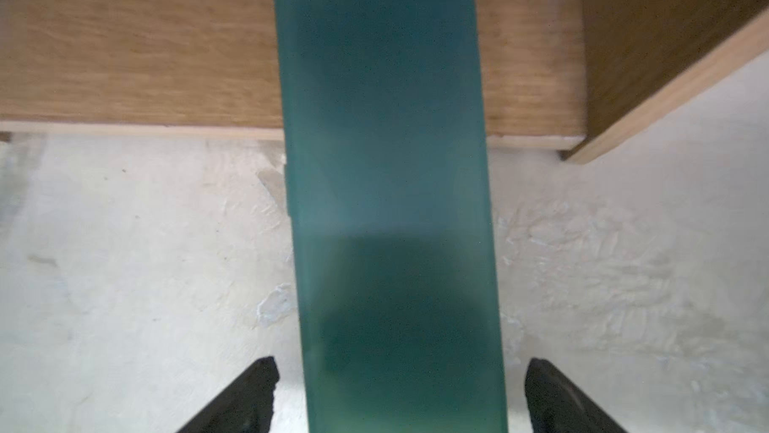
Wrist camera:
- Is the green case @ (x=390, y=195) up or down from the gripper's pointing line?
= up
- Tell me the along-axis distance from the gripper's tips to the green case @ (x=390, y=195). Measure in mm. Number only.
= 24
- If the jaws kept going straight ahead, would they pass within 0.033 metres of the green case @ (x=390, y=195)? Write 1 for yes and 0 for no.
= 0
